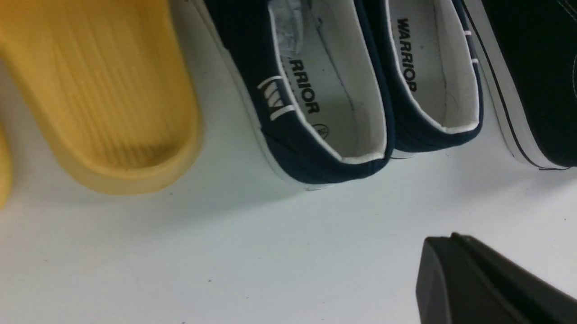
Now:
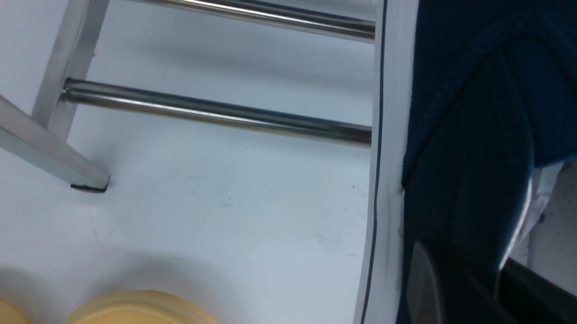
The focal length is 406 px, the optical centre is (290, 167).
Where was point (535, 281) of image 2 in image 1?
on the gripper
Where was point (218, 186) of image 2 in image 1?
out of view
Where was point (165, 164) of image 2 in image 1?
out of view
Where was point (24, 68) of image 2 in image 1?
out of view
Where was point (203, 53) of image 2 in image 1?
out of view
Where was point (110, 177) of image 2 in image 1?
out of view
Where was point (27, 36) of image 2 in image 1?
out of view
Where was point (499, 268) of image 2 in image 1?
on the gripper
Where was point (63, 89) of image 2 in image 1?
out of view
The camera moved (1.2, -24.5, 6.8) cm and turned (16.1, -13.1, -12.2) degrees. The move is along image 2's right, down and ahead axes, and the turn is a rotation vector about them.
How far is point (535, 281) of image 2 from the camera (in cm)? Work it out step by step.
In image 1: it moves with the camera, so can't triangulate
Estimated depth ≈ 8.9 cm
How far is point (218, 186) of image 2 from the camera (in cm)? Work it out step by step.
In image 1: out of view, so can't triangulate
Estimated depth ≈ 26.8 cm
